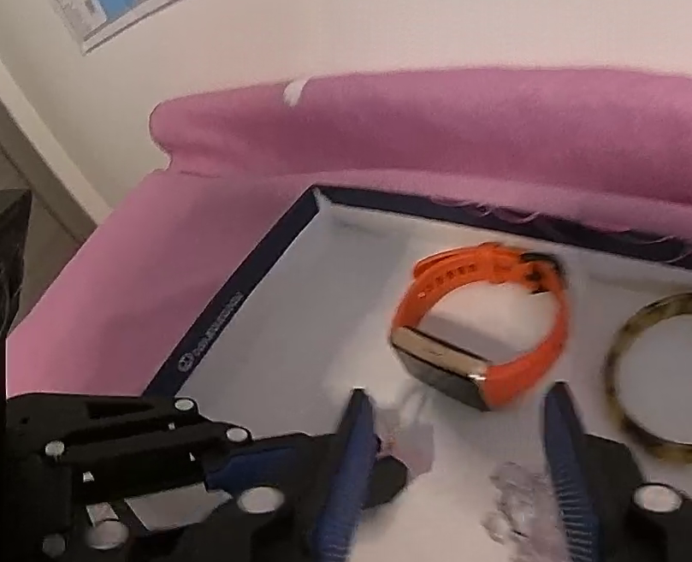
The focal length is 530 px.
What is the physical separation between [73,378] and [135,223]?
16.2 centimetres

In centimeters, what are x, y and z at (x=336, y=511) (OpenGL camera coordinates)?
(-0.3, -3.9, -8.2)

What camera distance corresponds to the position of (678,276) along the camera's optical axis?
153mm

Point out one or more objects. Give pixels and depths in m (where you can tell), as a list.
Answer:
- clear bead bracelet (521,520)
- orange watch (487,323): 0.198 m

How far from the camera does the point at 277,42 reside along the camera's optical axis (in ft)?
1.171

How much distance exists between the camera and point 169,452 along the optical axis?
157mm

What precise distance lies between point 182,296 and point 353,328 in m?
0.141

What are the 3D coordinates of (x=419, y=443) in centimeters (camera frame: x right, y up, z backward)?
(2.5, -5.8, -18.1)

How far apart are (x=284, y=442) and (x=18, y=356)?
14.78 inches

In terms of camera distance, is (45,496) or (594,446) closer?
(594,446)

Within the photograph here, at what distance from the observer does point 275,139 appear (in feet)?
1.318

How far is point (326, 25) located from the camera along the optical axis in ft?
1.020

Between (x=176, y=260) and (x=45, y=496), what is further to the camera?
(x=176, y=260)

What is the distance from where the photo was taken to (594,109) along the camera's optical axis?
0.208m

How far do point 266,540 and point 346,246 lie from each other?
0.666ft

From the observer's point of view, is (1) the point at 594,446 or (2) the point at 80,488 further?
(2) the point at 80,488

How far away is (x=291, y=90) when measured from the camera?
1.185 feet

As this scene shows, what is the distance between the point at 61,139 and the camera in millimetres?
1172
